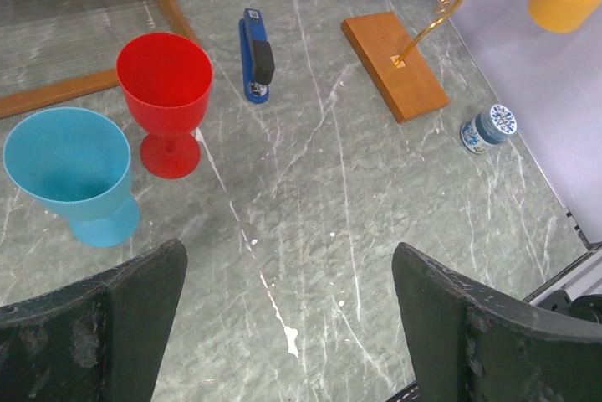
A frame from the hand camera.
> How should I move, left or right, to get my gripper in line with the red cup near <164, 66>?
I'd say left.
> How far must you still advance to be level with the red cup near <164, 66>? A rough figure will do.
Roughly 26 centimetres.
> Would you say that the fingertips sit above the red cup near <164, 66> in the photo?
No.
